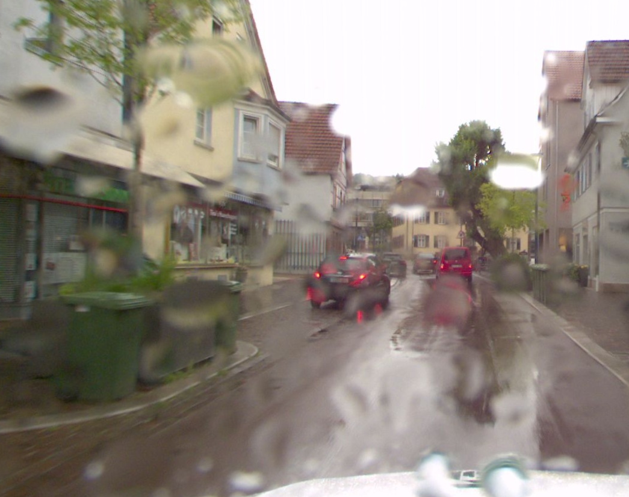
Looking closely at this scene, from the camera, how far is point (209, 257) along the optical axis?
18897mm

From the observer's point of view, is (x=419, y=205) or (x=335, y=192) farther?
(x=419, y=205)

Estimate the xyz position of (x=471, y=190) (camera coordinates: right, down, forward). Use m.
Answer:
(10.93, -3.99, 39.10)

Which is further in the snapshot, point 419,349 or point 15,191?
point 15,191

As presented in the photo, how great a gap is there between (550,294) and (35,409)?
13.8 meters

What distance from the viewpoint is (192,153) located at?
699 inches

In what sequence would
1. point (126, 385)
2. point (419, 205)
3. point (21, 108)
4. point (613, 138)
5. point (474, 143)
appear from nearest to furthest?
point (126, 385)
point (21, 108)
point (613, 138)
point (474, 143)
point (419, 205)

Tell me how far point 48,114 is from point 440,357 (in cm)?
834

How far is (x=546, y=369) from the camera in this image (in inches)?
278

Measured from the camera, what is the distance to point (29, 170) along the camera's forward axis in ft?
41.5

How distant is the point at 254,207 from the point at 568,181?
880 inches

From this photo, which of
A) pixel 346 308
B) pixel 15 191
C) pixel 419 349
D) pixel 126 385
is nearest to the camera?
pixel 126 385

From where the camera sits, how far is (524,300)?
56.4 feet

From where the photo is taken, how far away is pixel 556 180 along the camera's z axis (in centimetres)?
3536

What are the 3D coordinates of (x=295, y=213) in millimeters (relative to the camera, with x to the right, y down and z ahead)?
(-695, -1986, 34717)

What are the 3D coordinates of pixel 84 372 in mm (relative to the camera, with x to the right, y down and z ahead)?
(-2135, 1209, 6563)

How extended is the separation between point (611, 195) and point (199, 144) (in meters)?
13.8

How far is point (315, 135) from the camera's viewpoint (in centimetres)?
3692

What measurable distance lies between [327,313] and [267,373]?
6904 millimetres

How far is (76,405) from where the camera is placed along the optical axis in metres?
6.38

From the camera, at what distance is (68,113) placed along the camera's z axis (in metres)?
12.8

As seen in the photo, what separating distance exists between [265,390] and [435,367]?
2.15 meters

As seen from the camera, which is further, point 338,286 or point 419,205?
point 419,205
